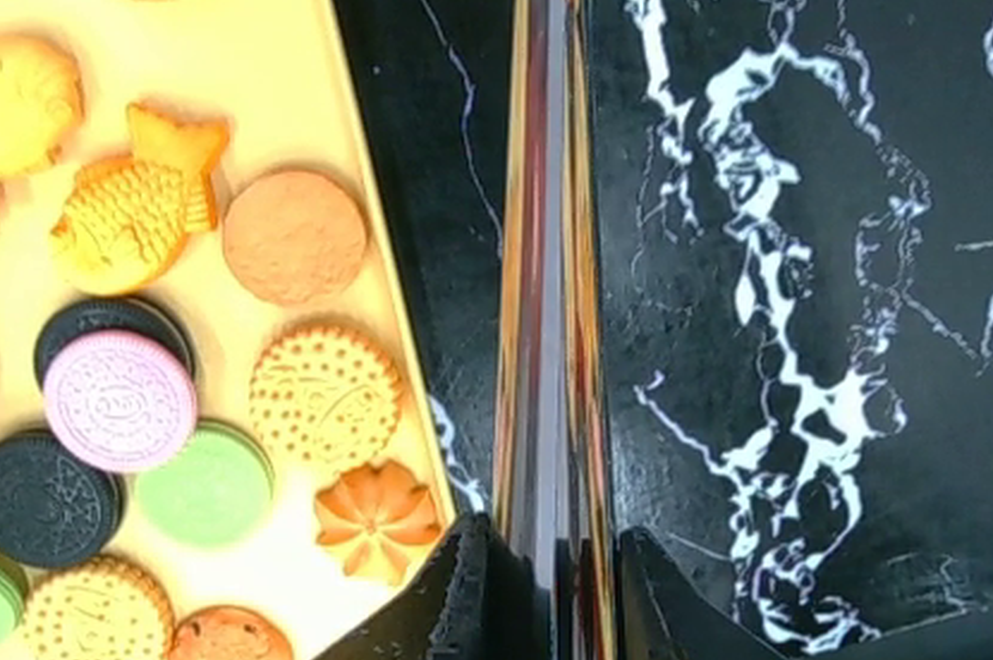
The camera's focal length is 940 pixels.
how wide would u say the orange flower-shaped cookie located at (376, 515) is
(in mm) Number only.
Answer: 37
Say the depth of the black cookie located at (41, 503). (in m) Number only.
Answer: 0.296
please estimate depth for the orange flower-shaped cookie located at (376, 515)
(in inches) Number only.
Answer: 12.3
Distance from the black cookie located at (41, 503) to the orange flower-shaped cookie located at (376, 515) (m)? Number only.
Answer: 0.105
